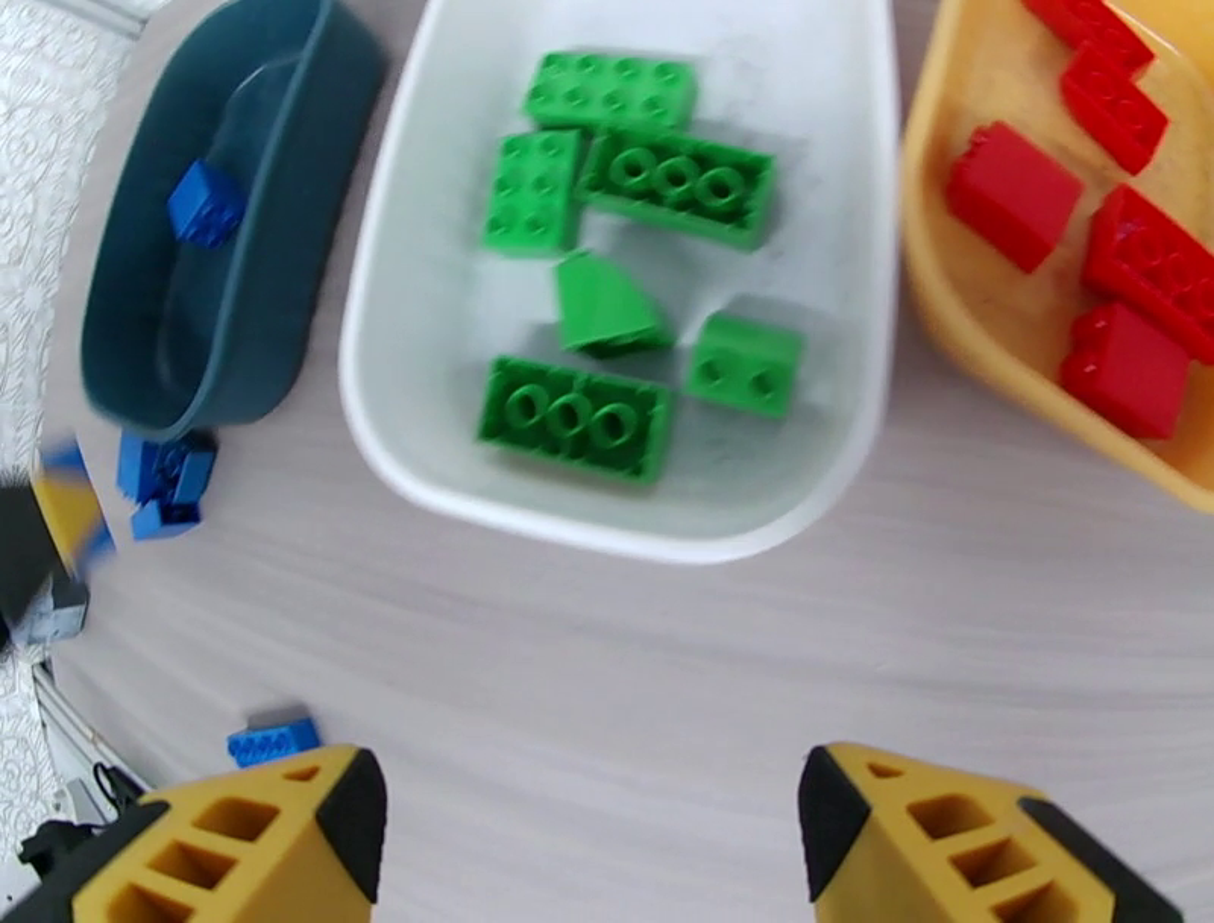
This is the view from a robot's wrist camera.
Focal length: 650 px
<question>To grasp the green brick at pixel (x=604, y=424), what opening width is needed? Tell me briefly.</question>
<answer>Close to 3.1 centimetres.</answer>
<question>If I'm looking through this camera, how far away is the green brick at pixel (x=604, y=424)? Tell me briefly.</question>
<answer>Maybe 21.3 centimetres.</answer>
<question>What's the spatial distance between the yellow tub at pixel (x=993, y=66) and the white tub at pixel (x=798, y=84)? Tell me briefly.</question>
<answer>Close to 8.7 centimetres.</answer>
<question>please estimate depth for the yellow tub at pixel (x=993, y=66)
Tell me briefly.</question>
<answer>Roughly 17.6 centimetres.</answer>
